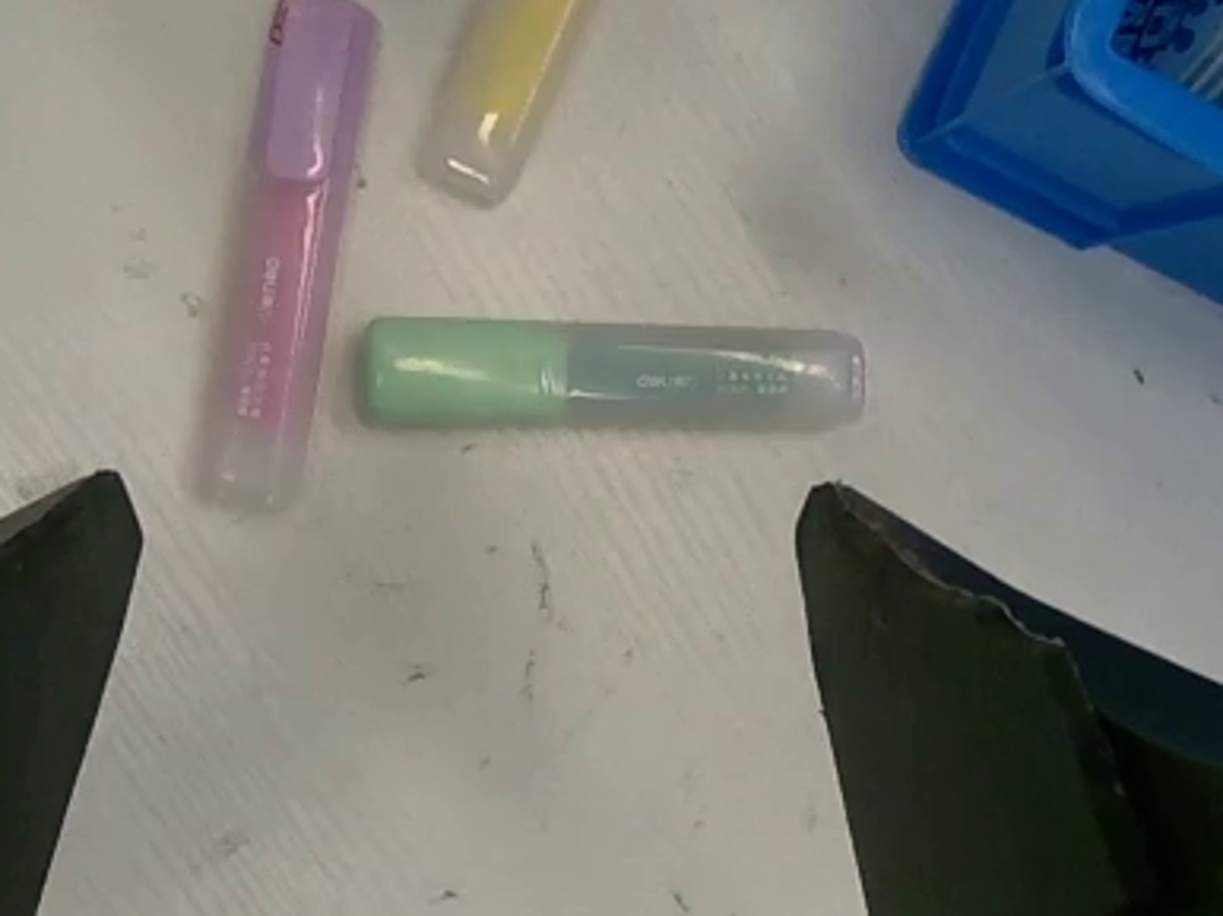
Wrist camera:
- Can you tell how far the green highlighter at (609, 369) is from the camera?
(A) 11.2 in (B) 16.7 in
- (A) 11.2 in
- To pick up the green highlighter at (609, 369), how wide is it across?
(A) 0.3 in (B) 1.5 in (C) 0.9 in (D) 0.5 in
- (C) 0.9 in
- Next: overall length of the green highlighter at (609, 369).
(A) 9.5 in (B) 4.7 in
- (B) 4.7 in
